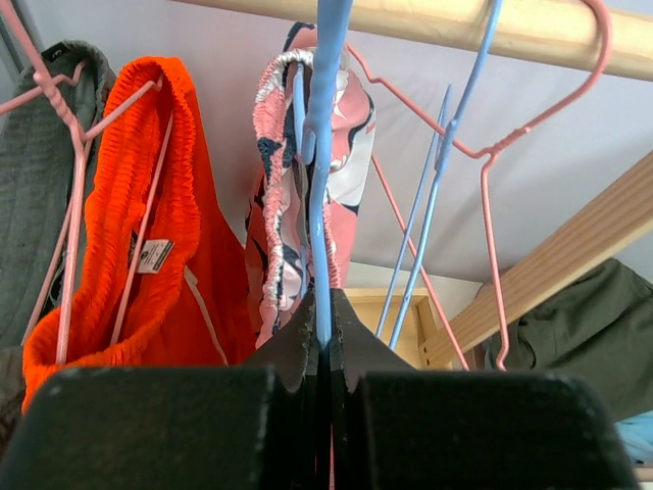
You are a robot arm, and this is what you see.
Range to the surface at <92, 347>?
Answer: approximately 21.9 centimeters
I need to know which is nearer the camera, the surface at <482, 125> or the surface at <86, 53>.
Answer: the surface at <86, 53>
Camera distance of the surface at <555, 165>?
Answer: approximately 54.4 centimeters
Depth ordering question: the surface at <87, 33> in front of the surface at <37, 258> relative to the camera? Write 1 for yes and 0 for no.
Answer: 0
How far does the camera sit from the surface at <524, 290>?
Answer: approximately 44.7 centimeters
